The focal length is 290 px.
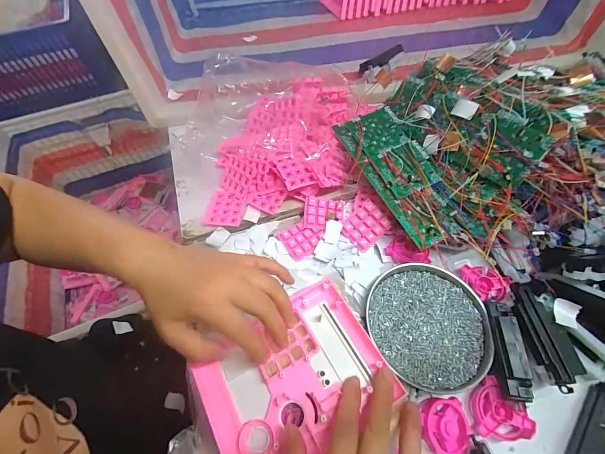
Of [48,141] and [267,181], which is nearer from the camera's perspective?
[267,181]

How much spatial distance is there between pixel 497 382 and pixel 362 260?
0.619 ft

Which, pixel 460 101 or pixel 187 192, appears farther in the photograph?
pixel 187 192

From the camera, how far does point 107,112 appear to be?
3.403 feet

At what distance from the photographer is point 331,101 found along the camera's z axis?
1.594ft

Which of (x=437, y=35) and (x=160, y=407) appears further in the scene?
(x=437, y=35)

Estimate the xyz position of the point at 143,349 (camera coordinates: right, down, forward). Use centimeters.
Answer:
(-21.7, 16.7, 39.8)

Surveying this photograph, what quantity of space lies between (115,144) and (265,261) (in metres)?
1.130

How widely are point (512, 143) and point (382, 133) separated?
158mm

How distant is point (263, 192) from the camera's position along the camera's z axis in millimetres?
421

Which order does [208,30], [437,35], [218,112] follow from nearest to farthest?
[218,112] → [437,35] → [208,30]

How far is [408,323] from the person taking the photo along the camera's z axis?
33.8cm

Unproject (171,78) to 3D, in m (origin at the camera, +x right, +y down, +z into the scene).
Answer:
(-0.260, -0.295, 0.582)

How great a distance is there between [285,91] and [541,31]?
57.2 centimetres

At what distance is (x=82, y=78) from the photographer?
4.952ft

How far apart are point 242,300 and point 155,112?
16.14 inches

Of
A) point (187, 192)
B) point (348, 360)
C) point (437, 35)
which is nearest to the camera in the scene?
point (348, 360)

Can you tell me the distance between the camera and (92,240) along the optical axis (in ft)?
0.949

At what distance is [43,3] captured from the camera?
1449mm

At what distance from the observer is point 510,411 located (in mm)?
287

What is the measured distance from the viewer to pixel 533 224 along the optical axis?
34.7 centimetres

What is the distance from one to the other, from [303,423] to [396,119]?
1.329 ft

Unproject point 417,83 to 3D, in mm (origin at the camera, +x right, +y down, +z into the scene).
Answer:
(169, -210, 430)
